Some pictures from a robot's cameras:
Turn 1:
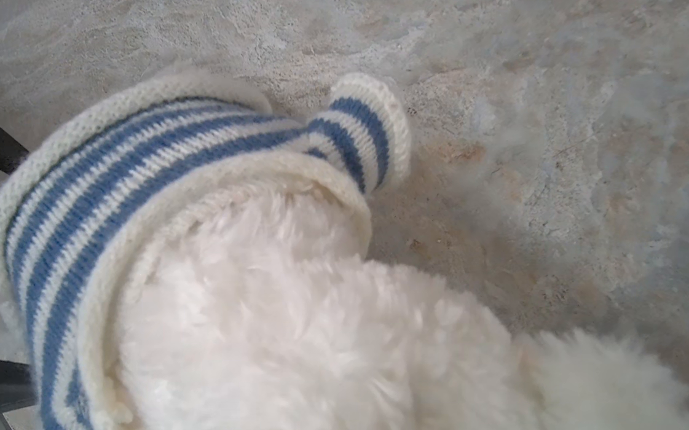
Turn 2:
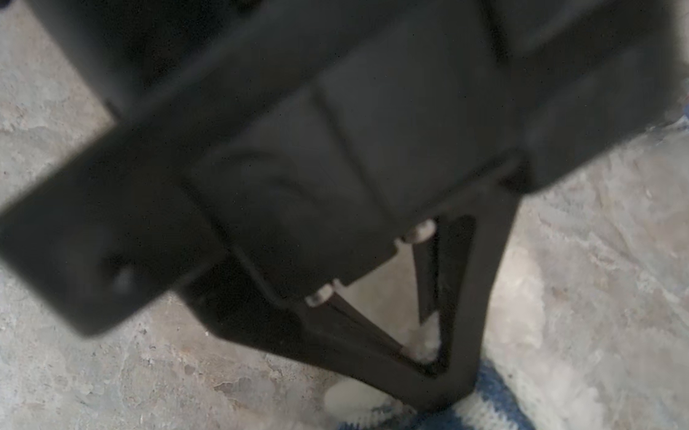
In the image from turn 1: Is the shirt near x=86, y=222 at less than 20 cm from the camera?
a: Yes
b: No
a

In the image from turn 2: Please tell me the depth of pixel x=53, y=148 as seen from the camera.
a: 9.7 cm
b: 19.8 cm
b

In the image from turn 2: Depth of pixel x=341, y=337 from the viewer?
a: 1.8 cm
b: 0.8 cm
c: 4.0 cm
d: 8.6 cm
d

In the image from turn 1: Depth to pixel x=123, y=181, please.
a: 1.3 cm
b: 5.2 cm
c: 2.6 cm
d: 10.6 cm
d

